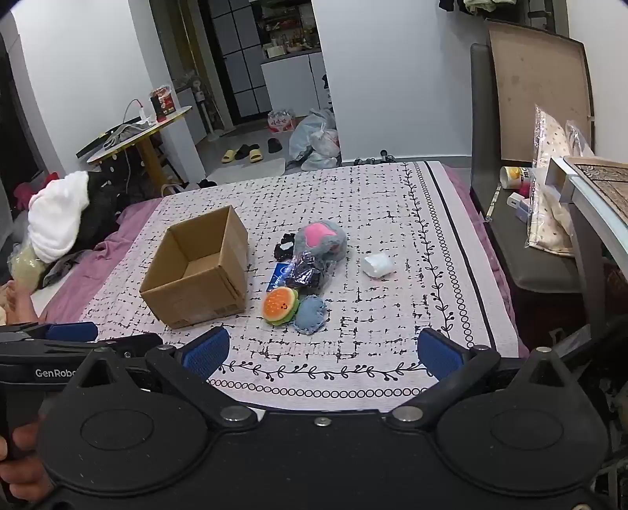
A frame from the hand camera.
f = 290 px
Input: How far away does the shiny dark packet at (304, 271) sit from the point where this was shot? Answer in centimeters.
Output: Maybe 45.5 cm.
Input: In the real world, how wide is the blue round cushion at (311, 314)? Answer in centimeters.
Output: About 4.6 cm, judging by the image.
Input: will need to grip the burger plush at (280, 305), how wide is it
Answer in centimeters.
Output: About 5.1 cm.
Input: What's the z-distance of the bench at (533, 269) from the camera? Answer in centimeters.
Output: 42.6 cm or so.
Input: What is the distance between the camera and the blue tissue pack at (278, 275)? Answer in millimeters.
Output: It's 485 mm away.
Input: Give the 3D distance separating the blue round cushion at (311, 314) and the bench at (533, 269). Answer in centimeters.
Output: Close to 39.9 cm.
